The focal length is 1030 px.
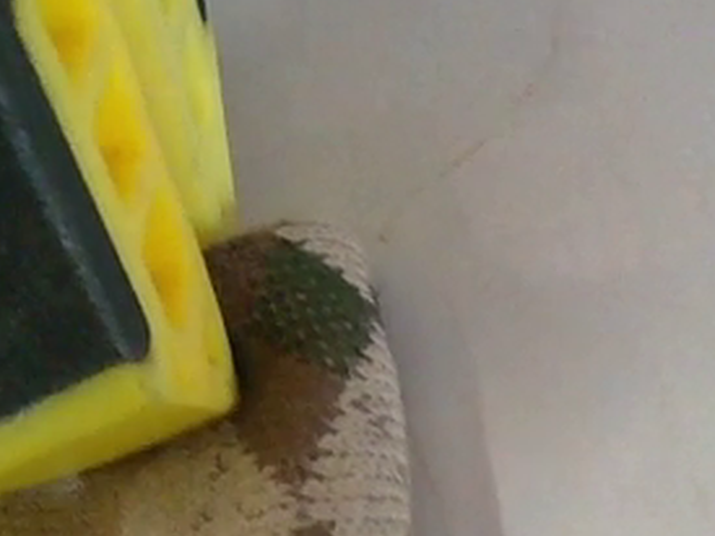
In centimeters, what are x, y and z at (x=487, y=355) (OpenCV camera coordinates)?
(1.4, 0.9, 11.0)

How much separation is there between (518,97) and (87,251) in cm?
7.0

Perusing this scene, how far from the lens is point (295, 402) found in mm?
95

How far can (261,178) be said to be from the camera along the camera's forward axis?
0.130m

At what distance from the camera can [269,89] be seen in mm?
135

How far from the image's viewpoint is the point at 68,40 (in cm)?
6.4

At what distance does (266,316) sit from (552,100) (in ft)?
0.143

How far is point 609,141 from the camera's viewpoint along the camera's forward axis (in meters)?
0.115

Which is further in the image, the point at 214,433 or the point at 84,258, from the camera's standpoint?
the point at 214,433

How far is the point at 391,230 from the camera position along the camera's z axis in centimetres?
12.0

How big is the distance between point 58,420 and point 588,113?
2.77 inches

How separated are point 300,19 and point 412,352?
5.0cm

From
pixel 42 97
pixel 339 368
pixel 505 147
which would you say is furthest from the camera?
pixel 505 147

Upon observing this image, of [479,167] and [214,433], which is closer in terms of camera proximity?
[214,433]

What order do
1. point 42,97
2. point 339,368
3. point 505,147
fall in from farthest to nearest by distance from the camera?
point 505,147
point 339,368
point 42,97

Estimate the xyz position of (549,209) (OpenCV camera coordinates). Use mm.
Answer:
(21, -6, 114)

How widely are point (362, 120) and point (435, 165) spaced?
1.2 centimetres

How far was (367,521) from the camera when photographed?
0.090 m

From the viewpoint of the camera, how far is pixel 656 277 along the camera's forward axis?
0.349ft

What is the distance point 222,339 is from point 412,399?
28mm

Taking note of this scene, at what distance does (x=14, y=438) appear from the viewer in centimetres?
7.4

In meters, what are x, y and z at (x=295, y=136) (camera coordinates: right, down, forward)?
(-0.008, -0.016, 0.131)
